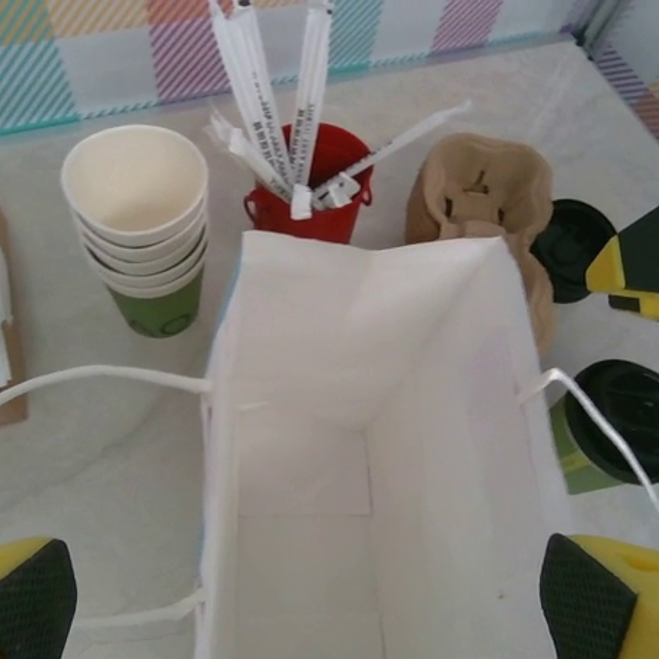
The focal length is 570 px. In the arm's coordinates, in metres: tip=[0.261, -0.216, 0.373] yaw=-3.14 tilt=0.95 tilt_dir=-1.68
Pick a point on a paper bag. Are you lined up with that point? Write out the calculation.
Paper bag: pixel (428, 437)
Spot straight below the gripper: (230, 635)
Gap right in the image: about 0.098 m
Gap up in the image: about 0.095 m
Image right, in the arm's axes = (cos(yaw), sin(yaw)) = (cos(-3.14), sin(-3.14)) = (-1.000, -0.002)
Image up, in the arm's axes = (-sin(yaw), cos(yaw)) = (0.002, -1.000)
Move = gap right * image right + gap up * image up = 0.098 * (-1.000, -0.002) + 0.095 * (0.002, -1.000) = (-0.098, -0.095) m
New position = tip + move = (0.261, -0.216) + (-0.098, -0.095) = (0.163, -0.311) m
Distance to move = sqrt((-0.098)^2 + (-0.095)^2) = 0.136 m
Lined up (within 0.02 m)? 0.136 >= 0.02, so no
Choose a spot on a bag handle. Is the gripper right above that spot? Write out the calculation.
Bag handle: pixel (610, 428)
Spot straight below the gripper: (230, 635)
Gap right in the image: about 0.232 m
Gap up in the image: about 0.115 m
Image right, in the arm's axes = (cos(yaw), sin(yaw)) = (cos(-3.14), sin(-3.14)) = (-1.000, -0.002)
Image up, in the arm's axes = (-sin(yaw), cos(yaw)) = (0.002, -1.000)
Move = gap right * image right + gap up * image up = 0.232 * (-1.000, -0.002) + 0.115 * (0.002, -1.000) = (-0.232, -0.115) m
New position = tip + move = (0.261, -0.216) + (-0.232, -0.115) = (0.029, -0.331) m
Distance to move = sqrt((-0.232)^2 + (-0.115)^2) = 0.259 m
Lined up (within 0.02 m)? 0.259 >= 0.02, so no
